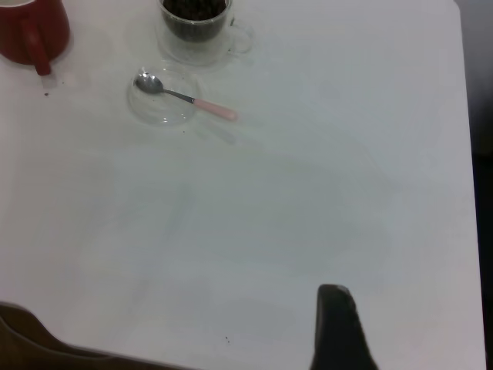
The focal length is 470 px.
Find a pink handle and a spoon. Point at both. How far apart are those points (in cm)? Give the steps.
Pink handle: at (219, 111), depth ≈ 56.8 cm
Spoon: at (148, 82), depth ≈ 57.2 cm
Gap in the image plane ≈ 9.4 cm
Depth gap = 57.2 − 56.8 = 0.4 cm
Straight-line distance = √(gap in the image plane² + depth gap²) = √(9.4² + 0.4²) = 9.4 cm
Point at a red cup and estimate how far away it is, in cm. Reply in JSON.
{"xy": [35, 30], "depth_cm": 51.0}
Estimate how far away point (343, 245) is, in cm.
50.0
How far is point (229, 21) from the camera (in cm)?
64.0
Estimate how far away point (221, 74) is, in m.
0.595
